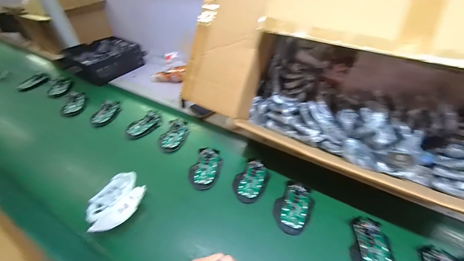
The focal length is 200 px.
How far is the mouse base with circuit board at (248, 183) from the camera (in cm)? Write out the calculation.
Edge pixels: (264, 165), (237, 199)
Actual size ≈ 10.2 cm
Size in pixels = √((264 - 237)² + (199 - 165)²) = 43 px
Depth = focal length · actual size / size in pixels = 200 · 10.2 / 43 = 47.4 cm
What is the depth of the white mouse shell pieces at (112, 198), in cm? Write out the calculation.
Edge pixels: (86, 230), (135, 183)
Actual size ≈ 14.1 cm
Size in pixels = √((135 - 86)² + (230 - 183)²) = 68 px
Depth = focal length · actual size / size in pixels = 200 · 14.1 / 68 = 41.5 cm
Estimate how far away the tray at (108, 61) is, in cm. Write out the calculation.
Edge pixels: (63, 68), (141, 48)
Actual size ≈ 35.1 cm
Size in pixels = √((141 - 63)² + (68 - 48)²) = 81 px
Depth = focal length · actual size / size in pixels = 200 · 35.1 / 81 = 86.7 cm
